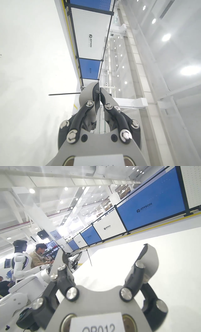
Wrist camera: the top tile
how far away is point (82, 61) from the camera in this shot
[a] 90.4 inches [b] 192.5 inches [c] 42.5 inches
[a] 90.4 inches
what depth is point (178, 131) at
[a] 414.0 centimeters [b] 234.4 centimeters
[b] 234.4 centimeters
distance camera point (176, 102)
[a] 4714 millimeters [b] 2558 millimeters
[b] 2558 millimeters
